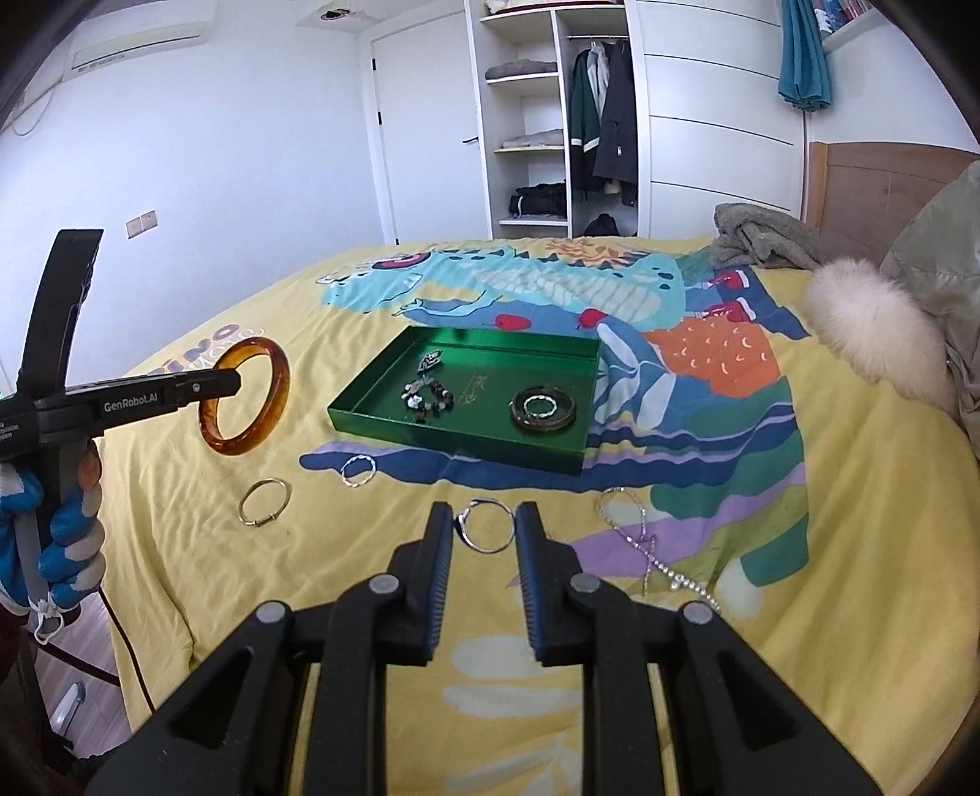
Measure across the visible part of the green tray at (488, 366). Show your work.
Actual size ~ 30.7 cm
Opposite edges: (356, 376), (590, 407)
Size in the image = sqrt((590 - 356)**2 + (407 - 376)**2) = 236 px
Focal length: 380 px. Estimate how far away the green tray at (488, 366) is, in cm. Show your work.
Distance = focal length * actual size / size in the image = 380 * 30.7 / 236 = 49.4 cm
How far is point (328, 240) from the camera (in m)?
2.157
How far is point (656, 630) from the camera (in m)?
0.062
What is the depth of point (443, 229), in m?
2.386
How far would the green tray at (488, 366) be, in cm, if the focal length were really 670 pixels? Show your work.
Distance = focal length * actual size / size in the image = 670 * 30.7 / 236 = 87.2 cm
